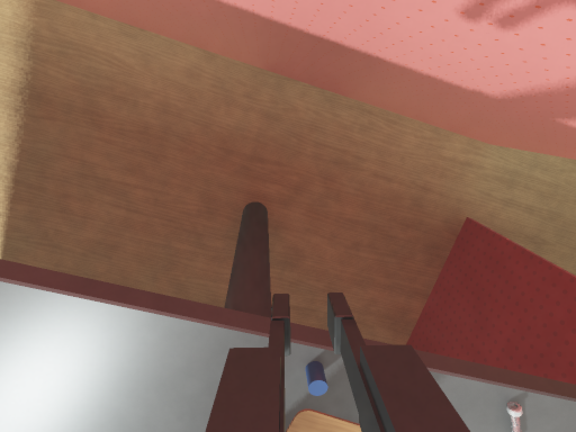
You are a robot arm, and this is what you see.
(1) I want to know how far the cap at x=316, y=378 is from the bolt at x=514, y=415. Reply in plain English.
Solution: Measured in 3D, the distance from the cap at x=316, y=378 to the bolt at x=514, y=415 is 0.20 m.
(2) Depth check: which is nearer the camera, point x=61, y=260 or the bolt at x=514, y=415? Reply in plain English.
Solution: Comparing how far point x=61, y=260 and the bolt at x=514, y=415 are from the camera, the nearer is the bolt at x=514, y=415.
(3) Is point x=410, y=339 or is the cap at x=316, y=378 the farther one from the camera? Reply in plain English.
Solution: For point x=410, y=339 versus the cap at x=316, y=378, the deeper object is point x=410, y=339.
(4) Estimate the distance that separates point x=478, y=83 and point x=434, y=237. Reply in plain English.
Solution: The distance of point x=478, y=83 from point x=434, y=237 is about 0.97 m.
(5) How far away does point x=478, y=83 sit from the point where this was shot? Reply in plain English.
Solution: From where the picture was taken, point x=478, y=83 is about 0.43 m away.
